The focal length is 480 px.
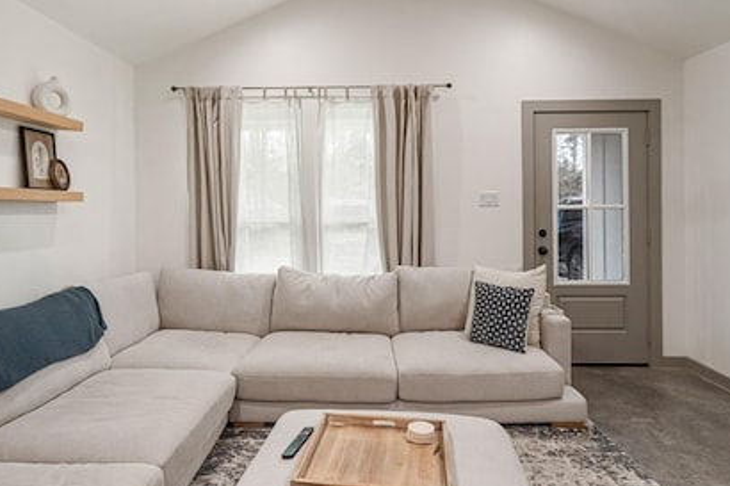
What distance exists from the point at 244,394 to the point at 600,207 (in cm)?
305

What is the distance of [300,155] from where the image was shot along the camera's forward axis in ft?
12.5

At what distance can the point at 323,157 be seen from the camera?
380cm

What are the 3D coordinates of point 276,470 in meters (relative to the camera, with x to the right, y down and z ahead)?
(-0.30, 0.77, 1.70)

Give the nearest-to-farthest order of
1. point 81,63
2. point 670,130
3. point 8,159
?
point 8,159
point 81,63
point 670,130

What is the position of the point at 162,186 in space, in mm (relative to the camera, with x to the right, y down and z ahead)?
(-1676, -482, 3907)

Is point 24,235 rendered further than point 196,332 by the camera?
No

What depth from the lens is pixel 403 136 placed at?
3.72 metres

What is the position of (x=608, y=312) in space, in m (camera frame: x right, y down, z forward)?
(1.95, 0.54, 3.94)

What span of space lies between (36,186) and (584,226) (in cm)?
387

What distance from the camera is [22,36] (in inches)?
101

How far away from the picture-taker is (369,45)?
3785 mm

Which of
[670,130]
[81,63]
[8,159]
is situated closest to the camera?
[8,159]

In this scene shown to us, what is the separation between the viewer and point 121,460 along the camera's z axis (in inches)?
70.1

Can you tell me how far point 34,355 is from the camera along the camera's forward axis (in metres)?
2.12

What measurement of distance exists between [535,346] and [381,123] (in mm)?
1958

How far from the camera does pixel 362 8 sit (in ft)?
12.4

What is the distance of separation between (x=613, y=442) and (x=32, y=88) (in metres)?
3.84

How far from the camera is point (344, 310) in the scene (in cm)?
338

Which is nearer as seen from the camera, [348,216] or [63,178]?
[63,178]

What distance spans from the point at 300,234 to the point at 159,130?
4.76ft

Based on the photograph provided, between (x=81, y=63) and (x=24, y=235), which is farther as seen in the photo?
(x=81, y=63)

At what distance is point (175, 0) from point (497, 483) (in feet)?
11.1
